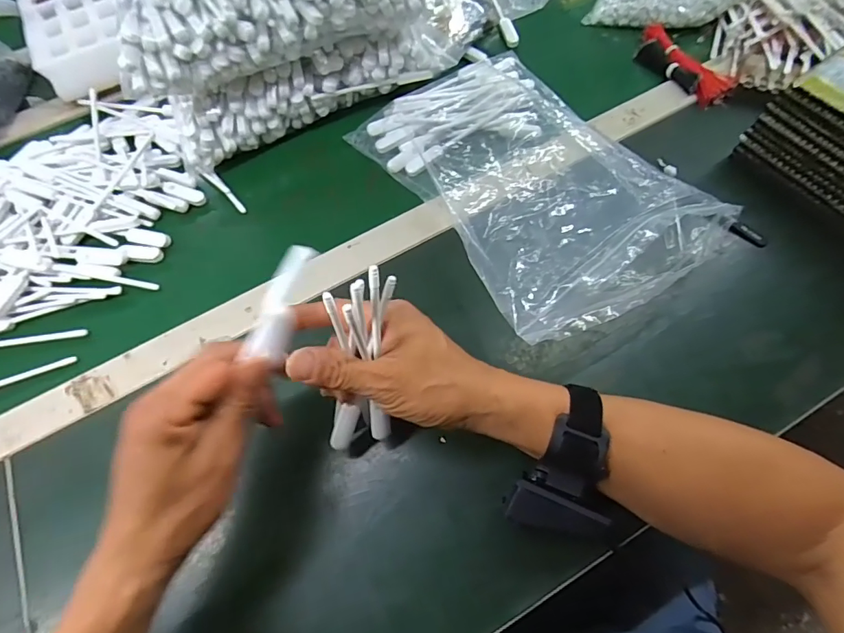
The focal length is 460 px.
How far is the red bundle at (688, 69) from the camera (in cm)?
52.8
